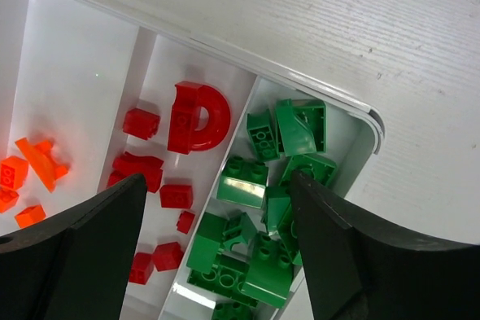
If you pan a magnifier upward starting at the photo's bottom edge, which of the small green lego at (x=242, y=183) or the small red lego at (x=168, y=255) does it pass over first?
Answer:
the small red lego
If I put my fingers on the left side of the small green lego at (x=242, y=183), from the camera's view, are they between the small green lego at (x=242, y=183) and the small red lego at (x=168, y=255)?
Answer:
yes
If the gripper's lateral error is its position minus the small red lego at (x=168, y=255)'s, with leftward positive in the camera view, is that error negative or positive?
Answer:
negative
